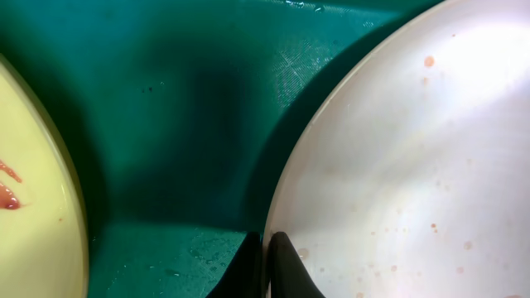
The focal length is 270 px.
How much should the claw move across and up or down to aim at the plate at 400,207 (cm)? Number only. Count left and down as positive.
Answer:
[-5.4, -0.6]
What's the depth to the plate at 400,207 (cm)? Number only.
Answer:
10.5
